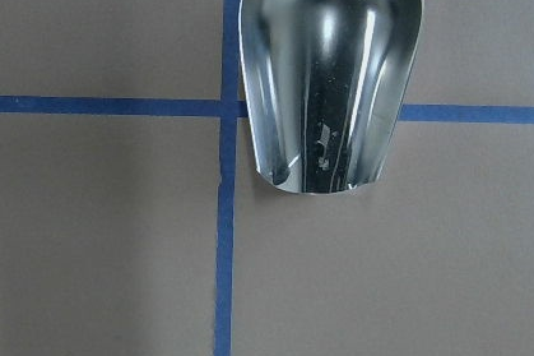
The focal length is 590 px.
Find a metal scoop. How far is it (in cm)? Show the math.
Position in the image: (331, 72)
Edges: (238, 26), (419, 26)
Size in pixels = 419 - 238 = 181 px
Physical size ≈ 9.6 cm
Depth = focal length * physical size / size in pixels = 590 * 9.6 / 181 = 31.3 cm
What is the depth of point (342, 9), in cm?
31.5
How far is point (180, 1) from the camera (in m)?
0.350
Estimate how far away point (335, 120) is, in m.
0.326
